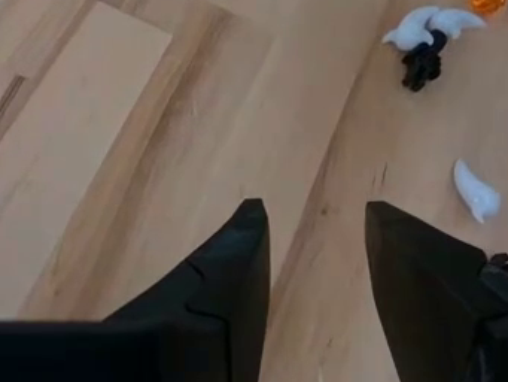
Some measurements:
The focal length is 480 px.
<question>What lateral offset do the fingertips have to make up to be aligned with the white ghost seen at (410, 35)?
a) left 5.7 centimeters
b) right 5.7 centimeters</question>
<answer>b</answer>
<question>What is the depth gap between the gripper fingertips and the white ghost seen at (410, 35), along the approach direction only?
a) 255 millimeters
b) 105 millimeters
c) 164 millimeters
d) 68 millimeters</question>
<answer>c</answer>
